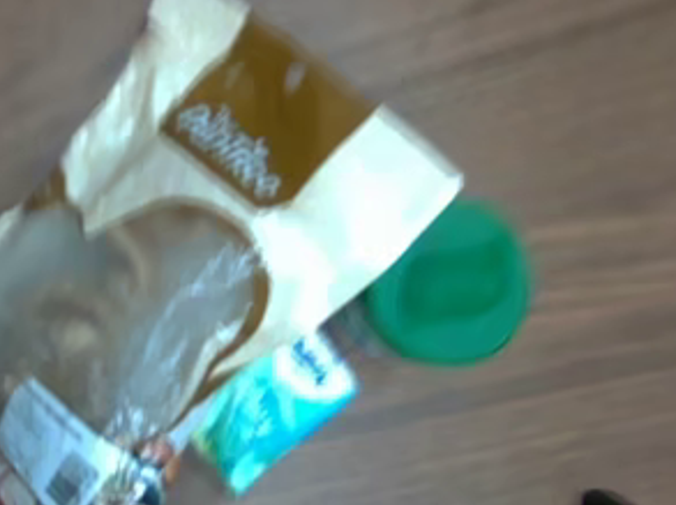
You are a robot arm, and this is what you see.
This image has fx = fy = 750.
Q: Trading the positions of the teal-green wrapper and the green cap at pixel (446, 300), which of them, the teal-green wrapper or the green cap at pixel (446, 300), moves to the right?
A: the teal-green wrapper
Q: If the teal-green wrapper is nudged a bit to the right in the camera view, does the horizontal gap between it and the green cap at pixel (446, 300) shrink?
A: yes
